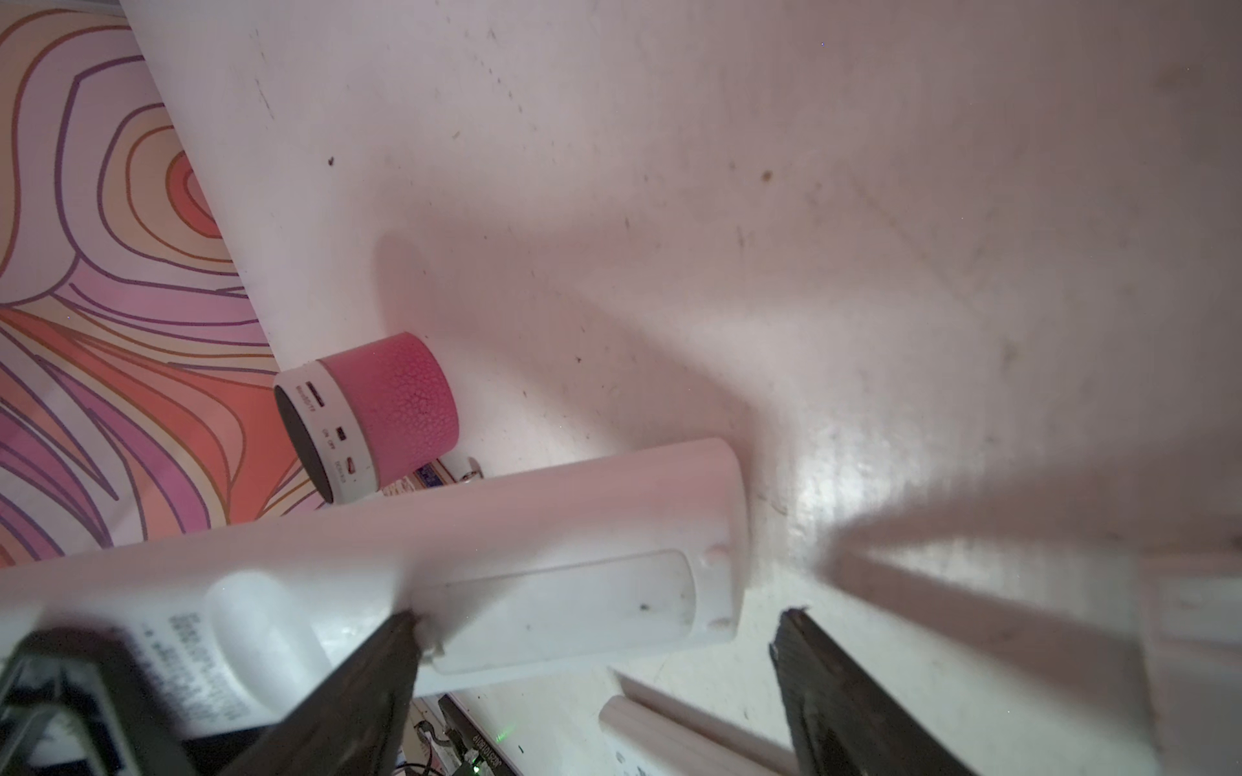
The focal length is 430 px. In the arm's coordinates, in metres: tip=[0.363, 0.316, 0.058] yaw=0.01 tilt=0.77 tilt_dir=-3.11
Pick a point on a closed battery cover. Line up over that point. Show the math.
Closed battery cover: at (558, 605)
Going straight down, the gripper lands at: (592, 635)
Error right in the picture ≈ -0.007 m
Error up in the picture ≈ 0.006 m
Picture right, in the arm's axes = (cos(yaw), sin(yaw)) = (cos(0.01), sin(0.01)) = (1.000, 0.010)
Picture up, in the arm's axes = (-sin(yaw), cos(yaw)) = (-0.010, 1.000)
Move = error right * picture right + error up * picture up = -0.007 * (1.000, 0.010) + 0.006 * (-0.010, 1.000) = (-0.007, 0.006) m
Goal = tip + move = (0.363, 0.316) + (-0.007, 0.006) = (0.356, 0.322) m
Length of the move = sqrt((-0.007)^2 + 0.006^2) = 0.009 m
Lined up before moving (within 0.02 m)? 0.009 < 0.02, so yes
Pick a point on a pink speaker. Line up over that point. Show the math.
Pink speaker: at (369, 416)
Going straight down, the gripper lands at: (592, 635)
Error right in the picture ≈ -0.131 m
Error up in the picture ≈ -0.005 m, ignoring height (the point only appears above the landing spot because of the viewpoint)
Picture right, in the arm's axes = (cos(yaw), sin(yaw)) = (cos(0.01), sin(0.01)) = (1.000, 0.010)
Picture up, in the arm's axes = (-sin(yaw), cos(yaw)) = (-0.010, 1.000)
Move = error right * picture right + error up * picture up = -0.131 * (1.000, 0.010) + (-0.005) * (-0.010, 1.000) = (-0.131, -0.006) m
Goal = tip + move = (0.363, 0.316) + (-0.131, -0.006) = (0.232, 0.310) m
Length of the move = sqrt((-0.131)^2 + (-0.006)^2) = 0.131 m
Lined up before moving (within 0.02 m)? 0.131 >= 0.02, so no
